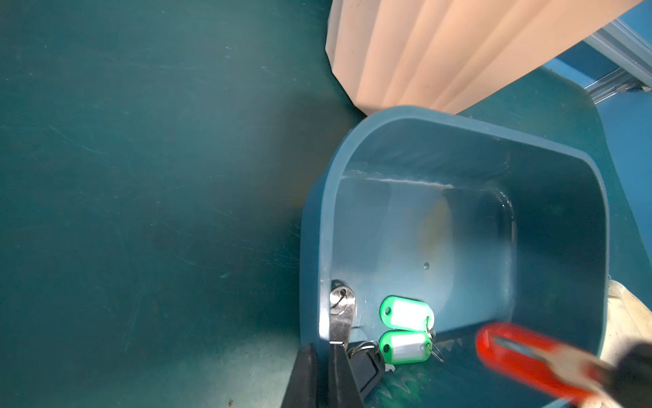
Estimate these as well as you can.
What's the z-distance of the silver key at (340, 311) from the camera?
~15.4 cm.
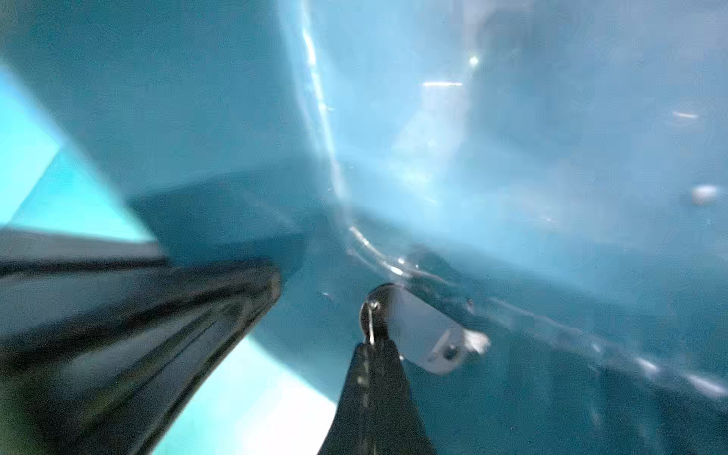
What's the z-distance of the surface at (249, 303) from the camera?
~9.0 cm.
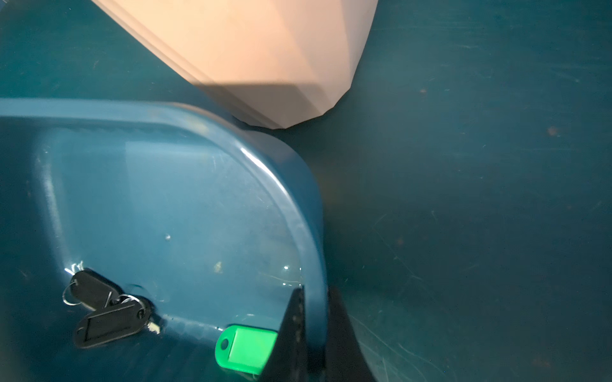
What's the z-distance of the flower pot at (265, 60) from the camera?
~11.5 cm.
